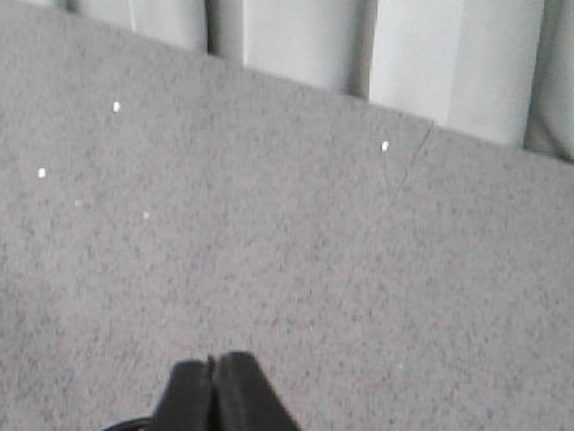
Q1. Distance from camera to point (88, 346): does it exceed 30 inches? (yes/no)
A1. no

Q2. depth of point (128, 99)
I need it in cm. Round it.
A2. approximately 64 centimeters

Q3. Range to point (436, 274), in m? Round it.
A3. approximately 0.53 meters

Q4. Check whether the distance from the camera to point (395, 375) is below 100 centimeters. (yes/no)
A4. yes

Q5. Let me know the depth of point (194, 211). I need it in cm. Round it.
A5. approximately 56 centimeters

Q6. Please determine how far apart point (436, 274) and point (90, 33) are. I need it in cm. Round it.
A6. approximately 40 centimeters

